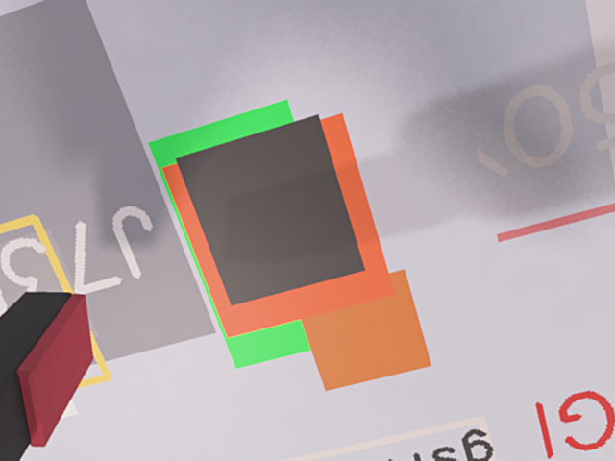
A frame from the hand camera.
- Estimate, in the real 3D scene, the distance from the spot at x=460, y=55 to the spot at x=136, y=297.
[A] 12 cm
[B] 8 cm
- [B]
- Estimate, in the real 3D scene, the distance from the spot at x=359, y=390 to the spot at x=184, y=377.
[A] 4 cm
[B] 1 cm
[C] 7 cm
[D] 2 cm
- [A]
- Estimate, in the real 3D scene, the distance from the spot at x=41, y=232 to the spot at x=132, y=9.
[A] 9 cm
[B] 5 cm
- [B]
